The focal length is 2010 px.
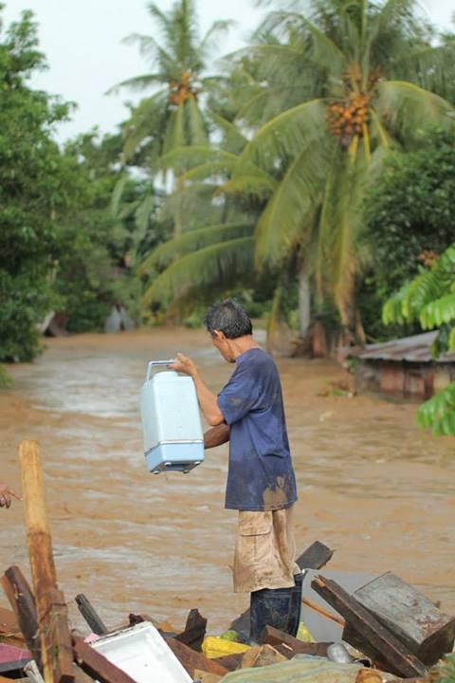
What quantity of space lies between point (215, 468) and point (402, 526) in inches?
257

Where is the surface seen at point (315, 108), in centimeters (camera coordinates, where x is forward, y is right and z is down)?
(4224, 184, -490)

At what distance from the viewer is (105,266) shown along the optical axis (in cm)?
7844

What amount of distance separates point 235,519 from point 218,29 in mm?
57189

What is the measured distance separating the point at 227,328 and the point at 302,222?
34404mm

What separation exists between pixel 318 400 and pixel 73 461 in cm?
1275

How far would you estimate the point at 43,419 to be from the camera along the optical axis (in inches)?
1286

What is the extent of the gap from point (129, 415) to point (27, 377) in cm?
1331

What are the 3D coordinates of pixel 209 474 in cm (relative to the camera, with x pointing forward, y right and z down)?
(2372, -21, 157)

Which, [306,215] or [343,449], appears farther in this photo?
[306,215]

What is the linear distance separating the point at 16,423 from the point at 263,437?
22.6m

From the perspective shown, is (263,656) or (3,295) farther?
(3,295)

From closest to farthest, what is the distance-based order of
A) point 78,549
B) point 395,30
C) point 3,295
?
point 78,549 → point 3,295 → point 395,30

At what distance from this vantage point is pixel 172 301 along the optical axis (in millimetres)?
50839

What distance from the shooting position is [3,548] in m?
16.3

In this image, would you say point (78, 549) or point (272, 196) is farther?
point (272, 196)

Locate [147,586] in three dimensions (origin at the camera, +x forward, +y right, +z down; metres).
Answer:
(14.46, -0.58, 1.76)

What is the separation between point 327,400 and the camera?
37330 millimetres

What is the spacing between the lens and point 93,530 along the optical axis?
18.1 m

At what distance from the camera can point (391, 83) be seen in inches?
1557

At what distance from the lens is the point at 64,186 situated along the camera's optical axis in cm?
3617

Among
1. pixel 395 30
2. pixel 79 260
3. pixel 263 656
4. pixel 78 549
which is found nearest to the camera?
pixel 263 656

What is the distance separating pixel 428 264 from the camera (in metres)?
31.7
